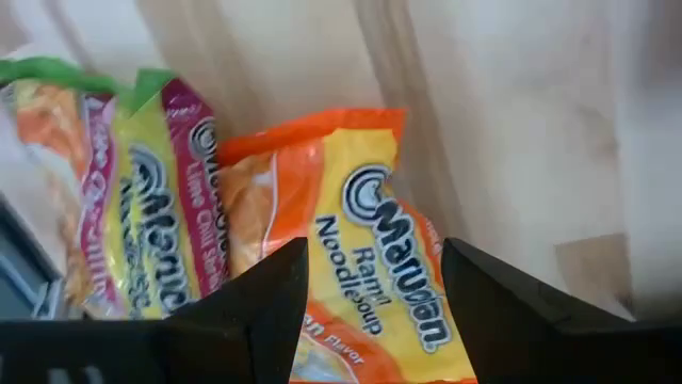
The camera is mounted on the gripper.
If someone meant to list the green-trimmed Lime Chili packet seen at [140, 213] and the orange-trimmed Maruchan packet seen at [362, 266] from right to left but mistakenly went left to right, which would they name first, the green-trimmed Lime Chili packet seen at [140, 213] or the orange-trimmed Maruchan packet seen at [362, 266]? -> the green-trimmed Lime Chili packet
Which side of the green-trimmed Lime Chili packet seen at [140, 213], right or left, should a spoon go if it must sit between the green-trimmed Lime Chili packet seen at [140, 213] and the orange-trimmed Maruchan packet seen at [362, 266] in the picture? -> right
